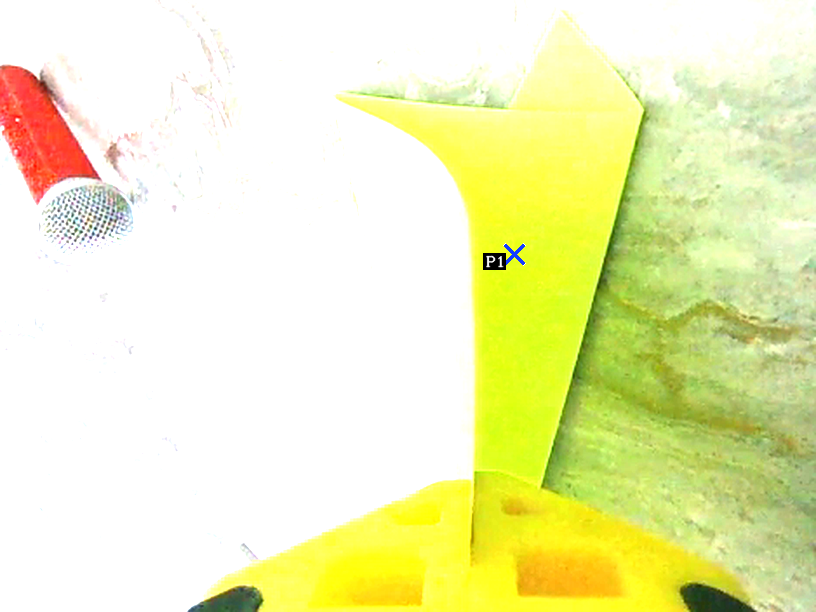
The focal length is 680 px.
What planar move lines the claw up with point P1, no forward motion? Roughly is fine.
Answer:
1 centimeter to the right and 3 centimeters up
